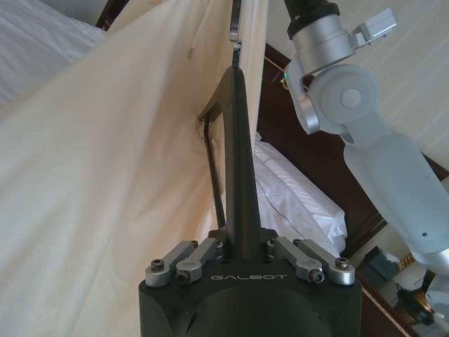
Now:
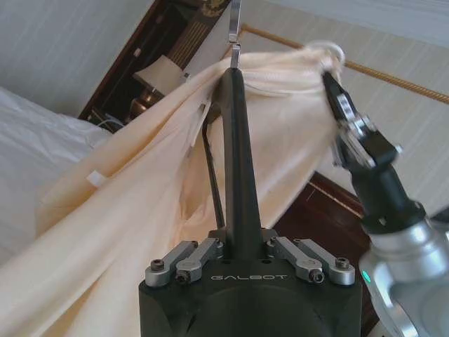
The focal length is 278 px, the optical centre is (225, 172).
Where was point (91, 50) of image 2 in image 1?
out of view
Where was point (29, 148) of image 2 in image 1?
[42, 43]
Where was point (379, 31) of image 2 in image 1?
out of view
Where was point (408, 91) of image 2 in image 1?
out of view
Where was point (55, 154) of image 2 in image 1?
[68, 53]
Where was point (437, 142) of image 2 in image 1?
out of view
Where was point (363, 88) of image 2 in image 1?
out of view
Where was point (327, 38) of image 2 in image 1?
out of view
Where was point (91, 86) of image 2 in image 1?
out of view
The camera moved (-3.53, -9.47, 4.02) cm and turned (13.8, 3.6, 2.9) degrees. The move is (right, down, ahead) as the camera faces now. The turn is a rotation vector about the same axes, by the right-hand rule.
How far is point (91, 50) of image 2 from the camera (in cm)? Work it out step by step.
Same point in image 1: out of view, so can't triangulate
Estimated depth ≈ 324.5 cm
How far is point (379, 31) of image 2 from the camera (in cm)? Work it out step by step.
Same point in image 1: out of view, so can't triangulate
Estimated depth ≈ 194.4 cm
